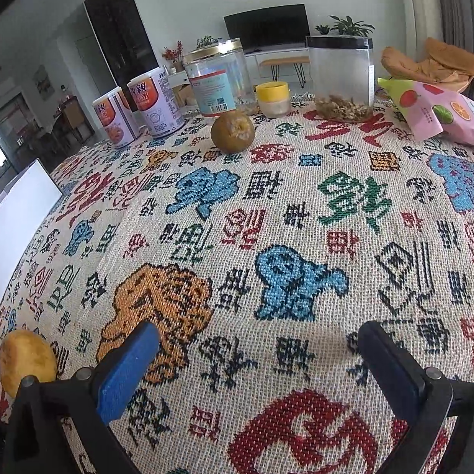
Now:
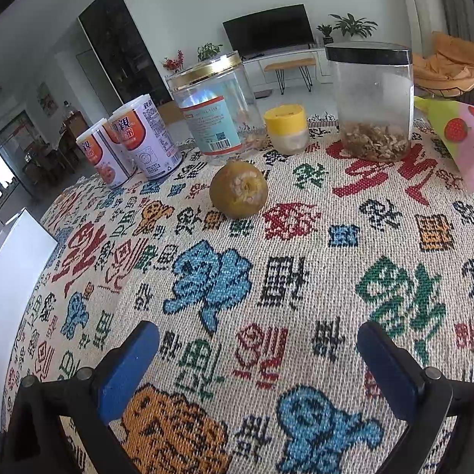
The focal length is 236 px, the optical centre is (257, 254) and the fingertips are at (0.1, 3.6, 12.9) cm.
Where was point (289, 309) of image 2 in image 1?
[266, 199]
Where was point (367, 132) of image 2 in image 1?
[335, 100]
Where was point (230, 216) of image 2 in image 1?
[225, 152]
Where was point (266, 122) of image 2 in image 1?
[257, 94]
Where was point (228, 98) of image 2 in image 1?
[229, 74]
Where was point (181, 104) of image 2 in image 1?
[190, 74]
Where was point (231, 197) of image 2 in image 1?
[227, 132]
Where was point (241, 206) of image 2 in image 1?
[234, 140]
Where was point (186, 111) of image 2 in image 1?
[194, 80]
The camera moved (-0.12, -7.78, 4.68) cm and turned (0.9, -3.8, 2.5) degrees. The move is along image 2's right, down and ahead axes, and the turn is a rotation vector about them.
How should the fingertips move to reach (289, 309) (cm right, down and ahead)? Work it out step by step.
Match in image 1: (266, 199)
Lens distortion: small
With the camera's turn undone = (266, 199) rotated by (-0.9, 3.8, -2.5) degrees = (279, 202)
Disparity in y = 202 - 309 = -107 px
Pixels from centre = 202 - 254 = -52 px
Depth = (focal length * move down - pixels from centre * move ahead) / disparity = (236 * (-7.78) - (-52) * 4.68) / (-107) = (-1836.08 - (-243.36)) / (-107) = -1592.72 / (-107) = 14.9 cm
Right of the camera = (x - centre x) * depth / focal length = (289 - 257) * 14.9 / 236 = 2.0 cm
Down from the camera = (y - centre y) * depth / focal length = (309 - 254) * 14.9 / 236 = 3.5 cm
From the fingertips = (right, down, depth) - fingertips = (2.0, 3.5, 14.9) - (0.1, 3.6, 12.9) = (1.9, -0.1, 2.0) cm
Between the fingers? no
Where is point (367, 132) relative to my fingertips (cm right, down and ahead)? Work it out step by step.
Match in image 1: (335, 100)
Lens distortion: too large to triangulate
Estimated depth ≈ 19.5 cm
Right of the camera ≈ 11.1 cm
Down from the camera ≈ -12.2 cm
From the fingertips = (right, down, depth) - fingertips = (11.1, -12.2, 19.5) - (0.1, 3.6, 12.9) = (11.0, -15.8, 6.6) cm
Between the fingers? no
